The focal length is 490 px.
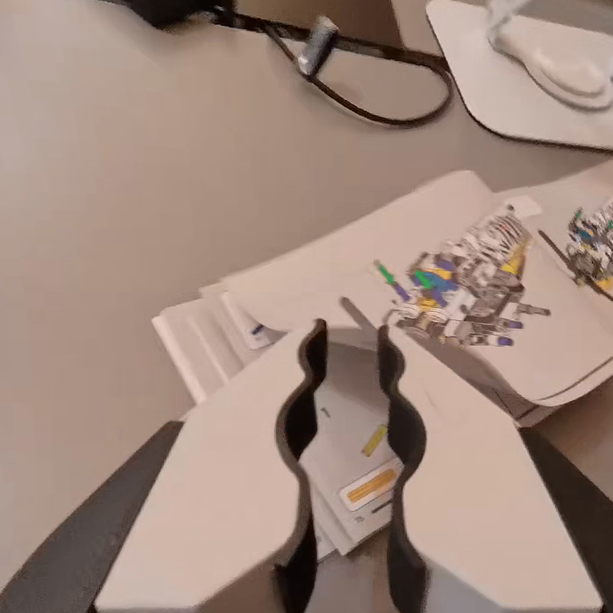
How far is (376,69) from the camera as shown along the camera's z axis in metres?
0.378

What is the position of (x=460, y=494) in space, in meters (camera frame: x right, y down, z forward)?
(0.025, 0.031, 0.074)

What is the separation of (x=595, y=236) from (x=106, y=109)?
0.303 meters

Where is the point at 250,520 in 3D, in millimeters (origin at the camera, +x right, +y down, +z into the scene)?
(-8, 34, 73)

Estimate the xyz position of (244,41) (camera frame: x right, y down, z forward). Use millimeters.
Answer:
(-37, -169, 363)

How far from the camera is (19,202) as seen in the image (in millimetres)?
252

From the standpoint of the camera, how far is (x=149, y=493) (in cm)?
8.0

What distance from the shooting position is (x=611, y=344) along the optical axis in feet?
0.735

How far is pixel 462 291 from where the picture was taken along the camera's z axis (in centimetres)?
22.3

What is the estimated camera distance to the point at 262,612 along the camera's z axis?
0.064 m

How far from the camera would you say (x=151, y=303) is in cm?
23.2

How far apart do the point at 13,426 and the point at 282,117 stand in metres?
0.228

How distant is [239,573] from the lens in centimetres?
6.4

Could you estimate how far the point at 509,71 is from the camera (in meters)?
0.410
